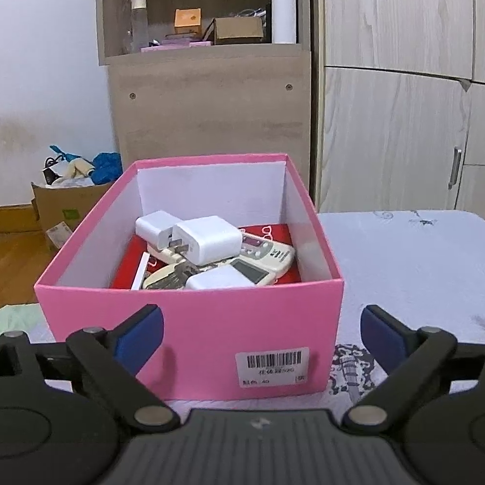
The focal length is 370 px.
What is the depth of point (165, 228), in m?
0.380
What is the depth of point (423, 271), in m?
0.417
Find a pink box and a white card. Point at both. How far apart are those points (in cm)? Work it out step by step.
Pink box: at (209, 327), depth ~ 22.3 cm
White card: at (258, 367), depth ~ 24.3 cm
Difference across the image ~ 4.6 cm
Depth difference = 24.3 - 22.3 = 2.0 cm
Total distance = sqrt(difference across the image**2 + depth difference**2) = sqrt(4.6**2 + 2.0**2) = 5.0 cm
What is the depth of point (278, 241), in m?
0.468
